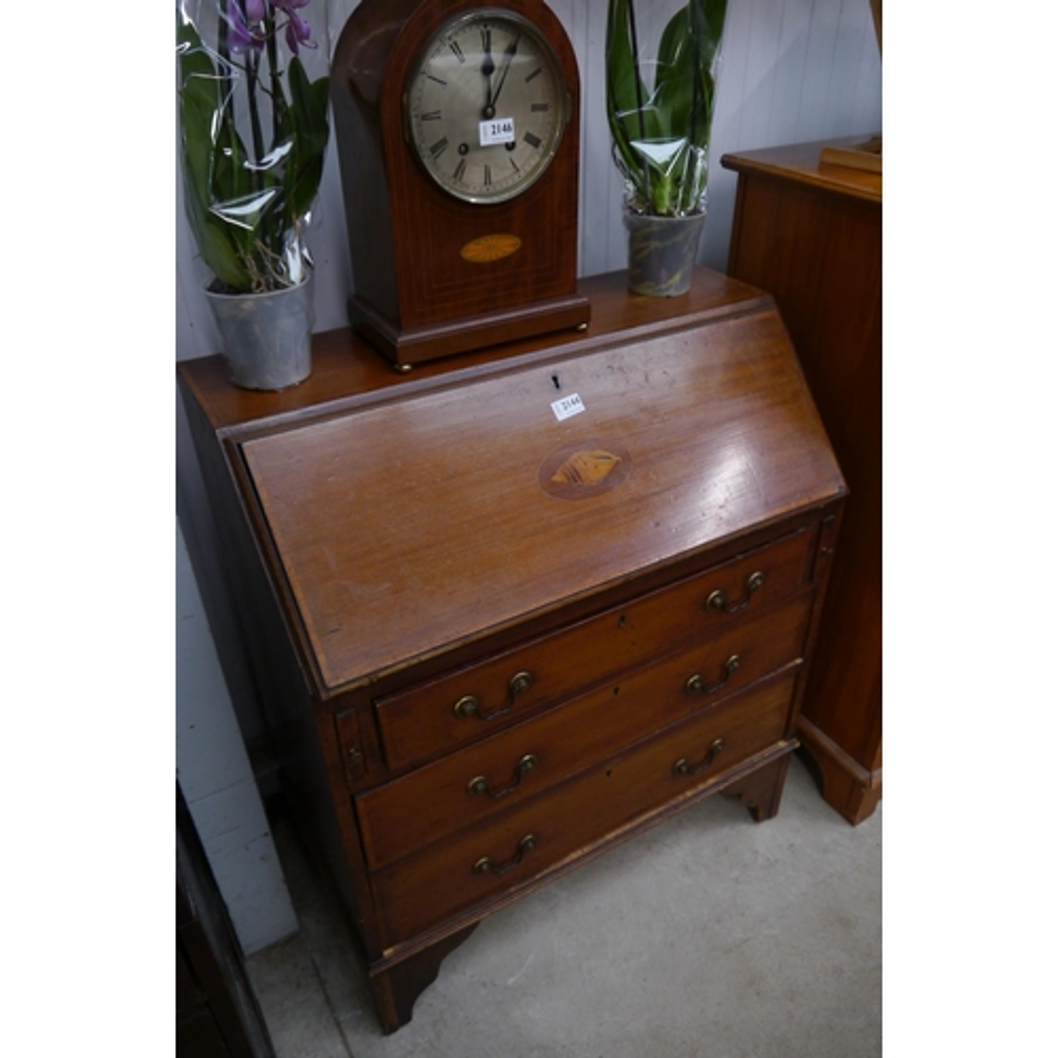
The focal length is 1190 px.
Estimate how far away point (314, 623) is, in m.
1.18
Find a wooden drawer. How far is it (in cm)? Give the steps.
Position in the image: (572, 735)
Edges: (365, 836), (809, 612)
Span in pixels = √((809 − 365)² + (836 − 612)²) = 497 px
Physical span ≈ 59.5 cm
Depth = focal length × physical span / span in pixels = 1190 × 59.5 / 497 = 142.5 cm
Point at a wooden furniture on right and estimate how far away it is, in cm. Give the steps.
Position in the image: (843, 377)
Edges: (811, 149), (868, 815)
Span in pixels = √((868 − 811)² + (815 − 149)²) = 668 px
Physical span ≈ 90.5 cm
Depth = focal length × physical span / span in pixels = 1190 × 90.5 / 668 = 161.2 cm
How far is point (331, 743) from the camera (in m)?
1.23
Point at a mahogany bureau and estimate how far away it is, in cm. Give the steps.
Position in the image: (523, 593)
Edges: (307, 834), (777, 314)
Span in pixels = √((777 − 307)² + (834 − 314)²) = 701 px
Physical span ≈ 79.6 cm
Depth = focal length × physical span / span in pixels = 1190 × 79.6 / 701 = 135.1 cm
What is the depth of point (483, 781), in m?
1.36
